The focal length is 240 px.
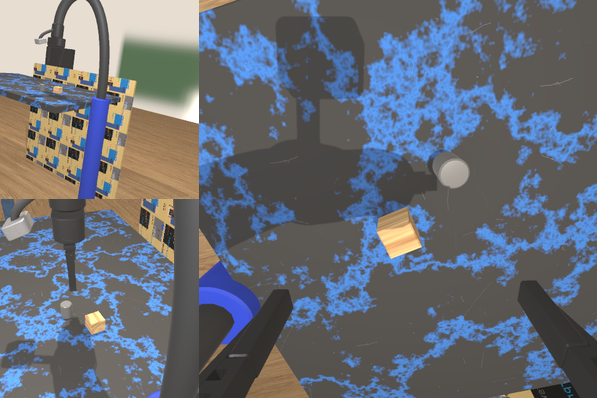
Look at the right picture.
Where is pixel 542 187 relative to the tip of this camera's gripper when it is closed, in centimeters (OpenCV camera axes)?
(15.1, -5.6, 14.4)

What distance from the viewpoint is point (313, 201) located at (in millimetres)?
251

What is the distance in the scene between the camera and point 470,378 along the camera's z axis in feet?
1.177

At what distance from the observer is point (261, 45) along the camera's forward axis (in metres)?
0.200

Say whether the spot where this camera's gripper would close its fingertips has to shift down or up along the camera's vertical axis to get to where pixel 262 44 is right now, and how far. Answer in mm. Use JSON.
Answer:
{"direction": "up", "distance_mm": 174}

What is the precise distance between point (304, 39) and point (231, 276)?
270 millimetres

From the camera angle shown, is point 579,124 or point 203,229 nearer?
point 579,124

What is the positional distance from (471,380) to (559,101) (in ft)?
1.301

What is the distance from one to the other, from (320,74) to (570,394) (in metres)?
0.723

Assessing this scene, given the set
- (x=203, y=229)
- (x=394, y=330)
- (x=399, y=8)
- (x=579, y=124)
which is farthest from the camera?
(x=394, y=330)

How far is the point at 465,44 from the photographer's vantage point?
20.3 centimetres

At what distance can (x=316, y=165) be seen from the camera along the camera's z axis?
0.778 ft

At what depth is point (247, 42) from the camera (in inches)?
7.82

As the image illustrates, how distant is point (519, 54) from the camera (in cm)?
20.6

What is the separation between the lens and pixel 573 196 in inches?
10.06

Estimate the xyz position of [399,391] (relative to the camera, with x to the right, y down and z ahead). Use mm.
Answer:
(2, 298, 366)

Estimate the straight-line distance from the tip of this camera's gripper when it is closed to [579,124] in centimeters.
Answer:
24.1

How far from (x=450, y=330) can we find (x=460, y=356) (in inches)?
2.13

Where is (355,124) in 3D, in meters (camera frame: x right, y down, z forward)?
(-0.040, -0.071, 0.224)

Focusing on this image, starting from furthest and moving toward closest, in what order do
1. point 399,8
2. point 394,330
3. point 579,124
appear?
1. point 394,330
2. point 579,124
3. point 399,8

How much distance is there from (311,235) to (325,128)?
0.391ft

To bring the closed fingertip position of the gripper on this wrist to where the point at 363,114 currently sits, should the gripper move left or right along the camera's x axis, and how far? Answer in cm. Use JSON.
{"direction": "left", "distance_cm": 3.5}

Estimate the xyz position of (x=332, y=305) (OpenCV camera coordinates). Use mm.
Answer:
(-83, 136, 302)

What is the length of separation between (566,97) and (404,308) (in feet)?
0.962

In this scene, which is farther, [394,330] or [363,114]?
[394,330]

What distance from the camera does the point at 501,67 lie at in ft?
0.688
